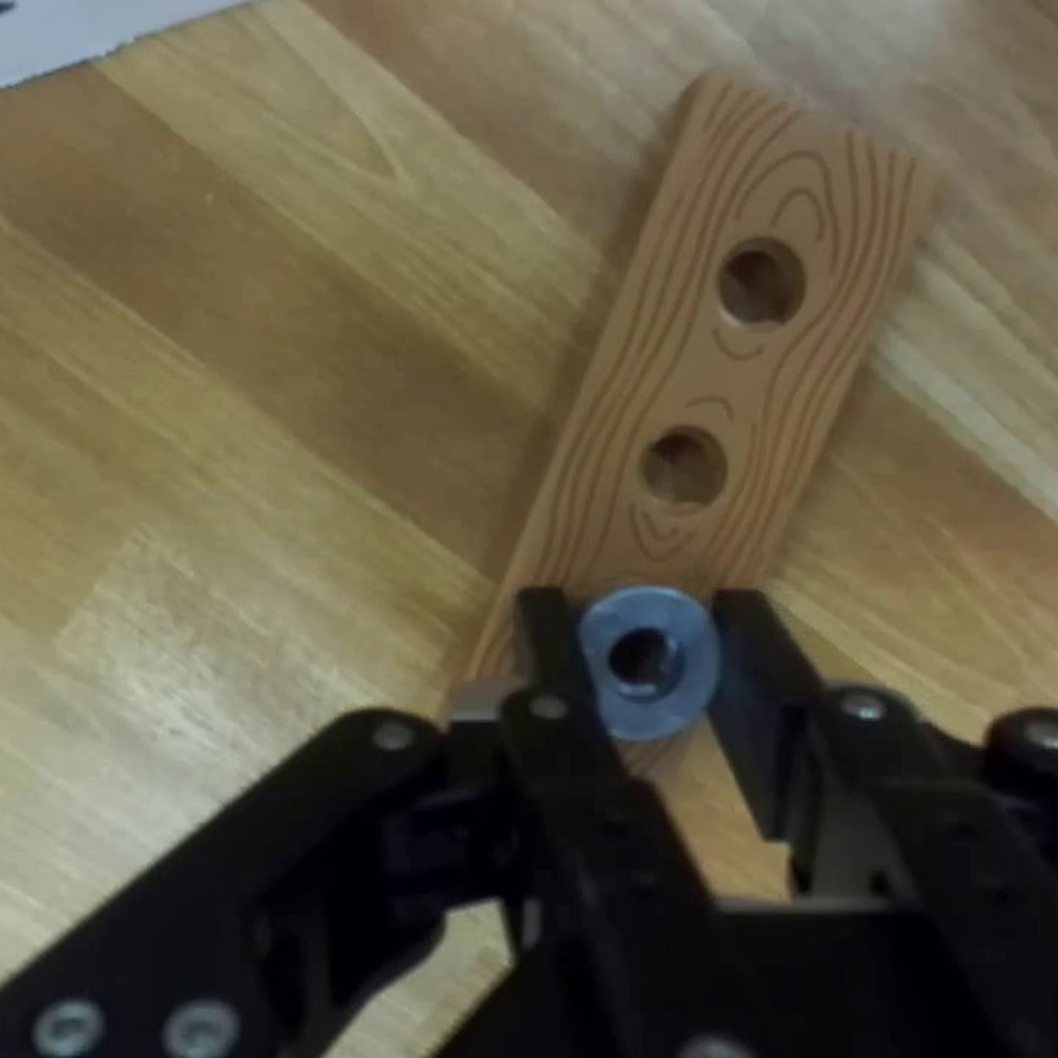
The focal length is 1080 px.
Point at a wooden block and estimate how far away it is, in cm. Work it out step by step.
Location: (788, 207)
Opposite edges: (586, 372), (815, 460)
Size in pixels = sqrt((815 - 586)^2 + (460 - 372)^2) = 245 px
True size ≈ 4.0 cm
Distance = focal length * true size / size in pixels = 1080 * 4.0 / 245 = 17.6 cm
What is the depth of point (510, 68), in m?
0.165
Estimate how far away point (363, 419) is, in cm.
17.4
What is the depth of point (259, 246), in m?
0.169
